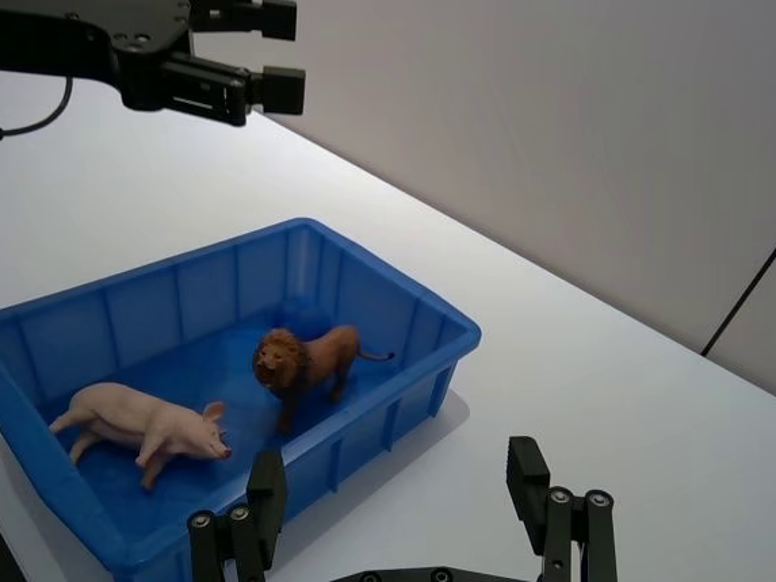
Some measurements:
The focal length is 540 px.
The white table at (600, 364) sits 0.45 metres from the camera.
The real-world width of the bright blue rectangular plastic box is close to 0.18 metres.
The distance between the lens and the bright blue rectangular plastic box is 0.38 metres.
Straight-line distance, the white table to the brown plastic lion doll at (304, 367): 0.27 metres.
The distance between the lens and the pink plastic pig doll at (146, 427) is 0.29 metres.
